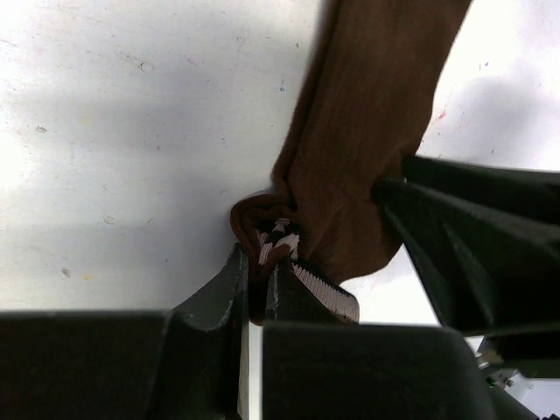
- the dark brown fabric sock at column 362, row 114 lateral side relative to the gripper: right
- sensor-to-dark brown fabric sock at column 362, row 114 distance (meters): 0.161
